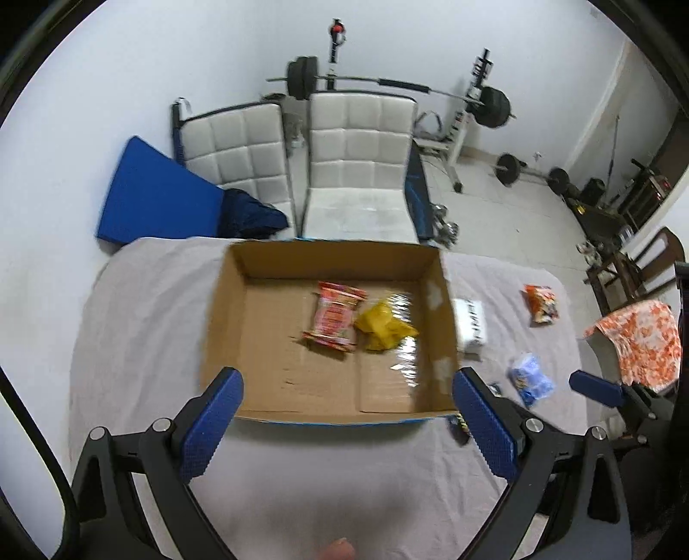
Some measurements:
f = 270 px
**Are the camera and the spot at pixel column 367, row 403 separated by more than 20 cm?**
yes

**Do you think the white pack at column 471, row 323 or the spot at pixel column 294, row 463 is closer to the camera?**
the spot at pixel column 294, row 463

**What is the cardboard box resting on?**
A light grey cloth

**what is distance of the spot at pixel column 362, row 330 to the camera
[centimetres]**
approx. 43.6 cm

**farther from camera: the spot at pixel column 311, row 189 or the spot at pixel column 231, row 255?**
the spot at pixel column 311, row 189

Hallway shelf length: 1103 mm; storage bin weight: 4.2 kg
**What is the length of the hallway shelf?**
1103 mm

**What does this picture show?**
A gripper with blue pads is held over a covered table where an open cardboard box contains a couple of colourful packets, with more packets beside it and chairs and weights in the background.

